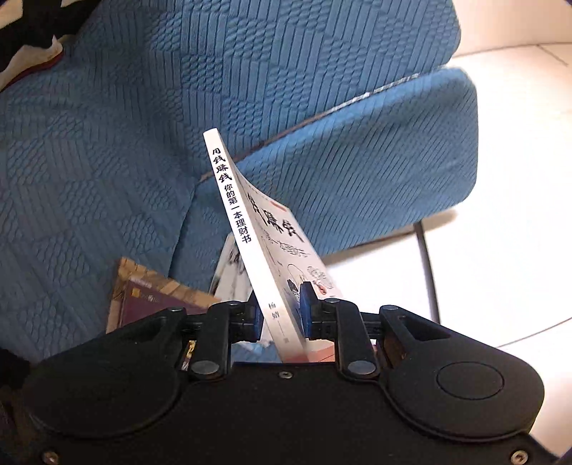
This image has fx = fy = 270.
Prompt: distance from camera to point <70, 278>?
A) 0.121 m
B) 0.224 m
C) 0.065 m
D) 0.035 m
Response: B

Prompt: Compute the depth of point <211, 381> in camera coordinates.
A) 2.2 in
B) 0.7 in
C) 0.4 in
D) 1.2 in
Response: A

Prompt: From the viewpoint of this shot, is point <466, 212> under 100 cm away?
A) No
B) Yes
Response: B

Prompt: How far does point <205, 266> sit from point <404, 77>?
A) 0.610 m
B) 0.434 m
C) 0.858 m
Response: B

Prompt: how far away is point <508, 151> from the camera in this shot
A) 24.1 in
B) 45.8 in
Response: A

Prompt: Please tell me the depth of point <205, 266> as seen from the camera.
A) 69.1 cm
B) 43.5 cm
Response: B

